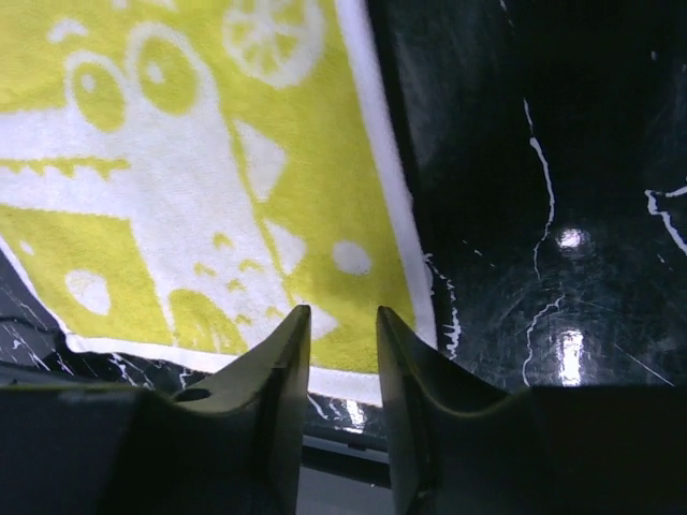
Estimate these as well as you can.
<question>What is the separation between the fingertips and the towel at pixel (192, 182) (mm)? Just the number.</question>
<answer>76</answer>
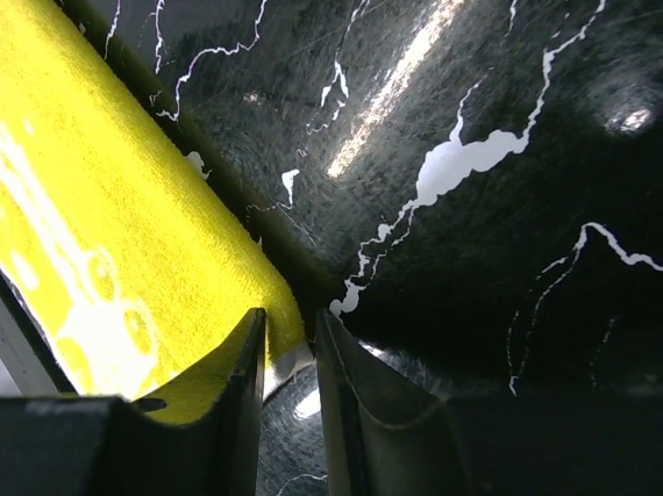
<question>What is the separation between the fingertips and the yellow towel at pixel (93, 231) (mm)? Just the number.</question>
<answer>131</answer>
